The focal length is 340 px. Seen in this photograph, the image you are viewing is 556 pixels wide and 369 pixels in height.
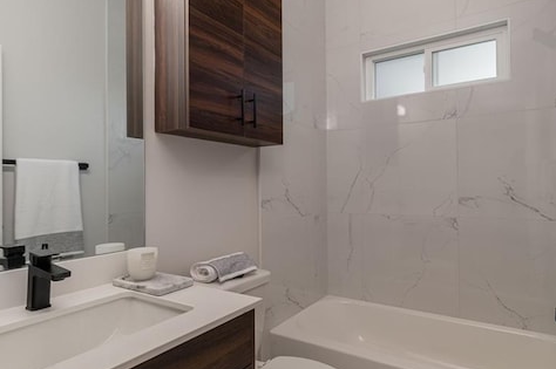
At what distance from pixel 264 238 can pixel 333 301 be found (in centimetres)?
86

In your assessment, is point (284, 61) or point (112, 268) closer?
point (112, 268)

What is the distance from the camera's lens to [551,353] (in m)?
1.73

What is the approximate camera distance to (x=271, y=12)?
1706 millimetres

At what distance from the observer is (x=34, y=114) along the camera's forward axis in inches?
41.4

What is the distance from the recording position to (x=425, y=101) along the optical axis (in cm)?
215

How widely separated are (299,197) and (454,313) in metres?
1.21

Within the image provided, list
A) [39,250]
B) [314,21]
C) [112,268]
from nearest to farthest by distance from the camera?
[39,250] → [112,268] → [314,21]

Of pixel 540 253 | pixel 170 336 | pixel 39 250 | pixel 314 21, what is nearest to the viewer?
pixel 170 336

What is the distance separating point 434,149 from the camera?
2.13 metres

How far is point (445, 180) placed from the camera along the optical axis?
210cm

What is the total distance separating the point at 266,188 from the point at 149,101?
2.77ft

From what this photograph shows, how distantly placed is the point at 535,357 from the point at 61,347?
220 centimetres

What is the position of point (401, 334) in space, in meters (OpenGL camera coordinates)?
(0.81, -0.98, -2.17)

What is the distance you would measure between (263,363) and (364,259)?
3.64ft

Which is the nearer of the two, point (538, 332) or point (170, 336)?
point (170, 336)

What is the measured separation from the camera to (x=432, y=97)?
213cm

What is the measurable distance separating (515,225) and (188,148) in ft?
6.08

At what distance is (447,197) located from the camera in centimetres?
209

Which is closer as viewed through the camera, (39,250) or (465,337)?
(39,250)

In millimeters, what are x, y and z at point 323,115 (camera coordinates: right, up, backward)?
(345, 526, -2532)

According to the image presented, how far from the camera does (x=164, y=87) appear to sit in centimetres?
133

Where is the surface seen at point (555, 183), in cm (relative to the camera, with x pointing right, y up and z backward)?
(152, 1, -178)
